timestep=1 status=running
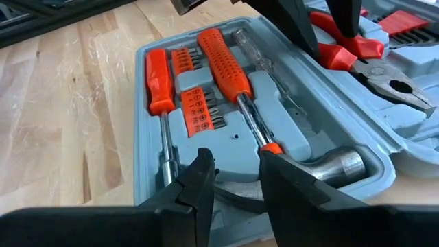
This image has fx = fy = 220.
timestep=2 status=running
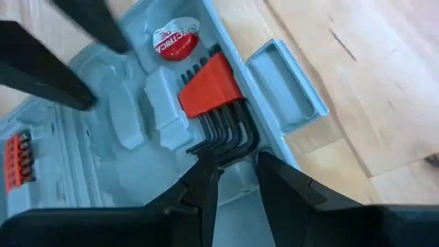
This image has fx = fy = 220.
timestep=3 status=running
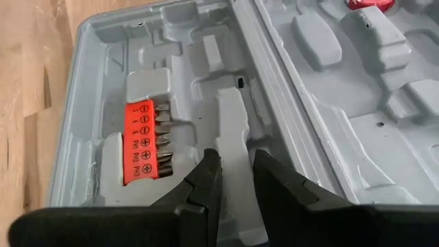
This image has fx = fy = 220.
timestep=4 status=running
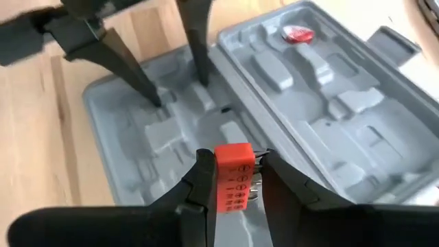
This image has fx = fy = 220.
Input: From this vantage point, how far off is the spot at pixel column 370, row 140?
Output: About 22.4 cm
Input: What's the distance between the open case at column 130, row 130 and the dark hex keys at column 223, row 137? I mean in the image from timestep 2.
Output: About 6.7 cm
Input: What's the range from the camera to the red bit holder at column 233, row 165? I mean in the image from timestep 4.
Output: About 9.7 cm
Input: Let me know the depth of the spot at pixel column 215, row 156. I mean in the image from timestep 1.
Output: About 11.7 cm
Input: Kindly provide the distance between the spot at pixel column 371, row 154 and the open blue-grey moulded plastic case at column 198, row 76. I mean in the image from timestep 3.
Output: About 11.0 cm
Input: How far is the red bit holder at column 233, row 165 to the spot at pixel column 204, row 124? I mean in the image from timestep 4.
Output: About 12.5 cm
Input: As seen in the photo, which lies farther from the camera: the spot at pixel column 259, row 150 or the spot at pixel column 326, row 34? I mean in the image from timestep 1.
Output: The spot at pixel column 326, row 34
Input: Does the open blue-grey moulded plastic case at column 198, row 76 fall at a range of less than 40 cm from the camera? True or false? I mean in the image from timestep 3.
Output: True
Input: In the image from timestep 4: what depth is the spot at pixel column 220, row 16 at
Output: About 26.0 cm
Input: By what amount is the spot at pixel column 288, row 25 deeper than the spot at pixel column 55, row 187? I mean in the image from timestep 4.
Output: About 7.2 cm
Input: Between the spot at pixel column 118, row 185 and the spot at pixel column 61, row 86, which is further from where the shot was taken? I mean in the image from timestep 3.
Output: The spot at pixel column 61, row 86
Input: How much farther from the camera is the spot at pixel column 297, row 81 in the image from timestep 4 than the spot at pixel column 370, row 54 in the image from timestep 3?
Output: 9.9 cm
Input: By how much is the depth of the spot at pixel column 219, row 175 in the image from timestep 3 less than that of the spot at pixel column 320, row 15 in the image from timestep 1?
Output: 8.8 cm
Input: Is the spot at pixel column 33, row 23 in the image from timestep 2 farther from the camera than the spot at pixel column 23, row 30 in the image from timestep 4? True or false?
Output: True
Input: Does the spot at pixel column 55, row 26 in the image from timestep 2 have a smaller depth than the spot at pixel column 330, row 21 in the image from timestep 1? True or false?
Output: False
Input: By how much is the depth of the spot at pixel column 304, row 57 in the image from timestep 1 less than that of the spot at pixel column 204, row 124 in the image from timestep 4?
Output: 6.7 cm
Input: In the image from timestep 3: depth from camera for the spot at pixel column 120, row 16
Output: About 16.4 cm
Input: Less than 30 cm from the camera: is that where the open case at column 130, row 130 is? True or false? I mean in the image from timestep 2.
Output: True
